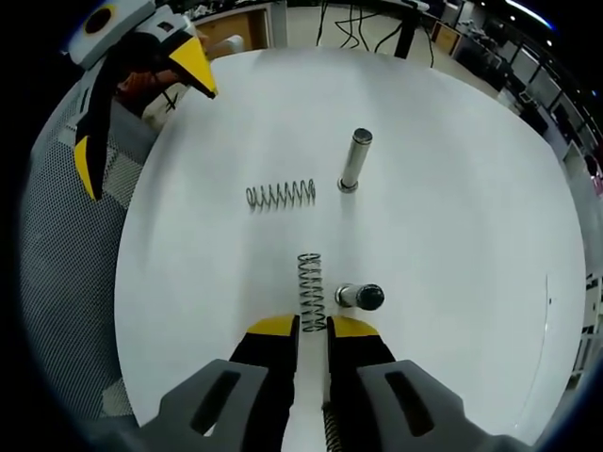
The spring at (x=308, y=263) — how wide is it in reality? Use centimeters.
Around 1.5 centimeters
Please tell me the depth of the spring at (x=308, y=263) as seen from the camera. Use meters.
Around 0.138 meters
